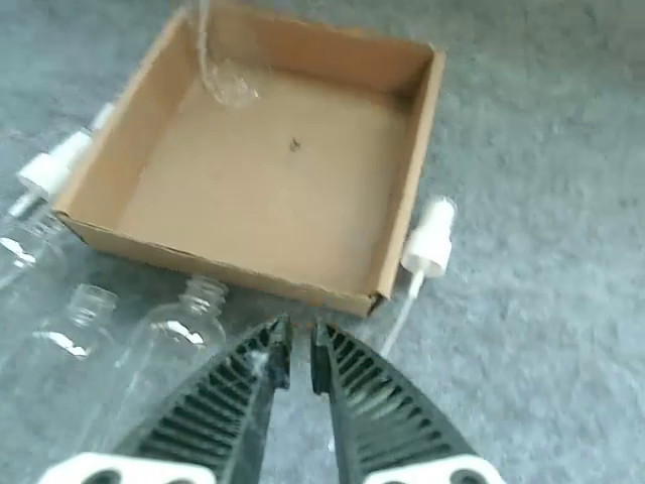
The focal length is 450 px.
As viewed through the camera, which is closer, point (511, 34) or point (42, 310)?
point (42, 310)

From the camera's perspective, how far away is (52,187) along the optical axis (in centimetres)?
23.3

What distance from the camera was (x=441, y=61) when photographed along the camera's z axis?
25.4 centimetres

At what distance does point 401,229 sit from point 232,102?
0.14 meters

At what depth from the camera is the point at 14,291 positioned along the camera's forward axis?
0.22 metres

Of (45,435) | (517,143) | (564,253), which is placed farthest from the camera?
(517,143)

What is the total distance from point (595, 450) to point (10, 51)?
402mm

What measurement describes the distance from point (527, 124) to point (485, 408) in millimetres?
176

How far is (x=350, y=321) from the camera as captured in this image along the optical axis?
227 millimetres

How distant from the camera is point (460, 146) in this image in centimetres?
27.6

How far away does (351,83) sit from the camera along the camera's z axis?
291 millimetres

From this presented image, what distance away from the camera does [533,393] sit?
0.22 meters

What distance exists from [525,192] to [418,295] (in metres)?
0.09

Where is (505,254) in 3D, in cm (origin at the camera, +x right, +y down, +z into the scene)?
(9.3, 0.6, 24.7)

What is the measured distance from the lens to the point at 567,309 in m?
0.24

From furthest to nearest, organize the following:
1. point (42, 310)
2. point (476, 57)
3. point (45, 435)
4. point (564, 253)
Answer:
point (476, 57)
point (564, 253)
point (42, 310)
point (45, 435)

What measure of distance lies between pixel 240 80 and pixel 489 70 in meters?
0.16

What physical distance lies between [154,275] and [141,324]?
0.03 meters

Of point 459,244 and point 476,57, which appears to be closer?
point 459,244

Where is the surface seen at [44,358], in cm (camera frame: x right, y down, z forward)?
(-13.5, 5.4, 21.3)

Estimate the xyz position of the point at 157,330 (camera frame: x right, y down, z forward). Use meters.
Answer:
(-0.085, 0.042, 0.219)

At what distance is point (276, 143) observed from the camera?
26.9 centimetres

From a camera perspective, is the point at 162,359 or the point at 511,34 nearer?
the point at 162,359
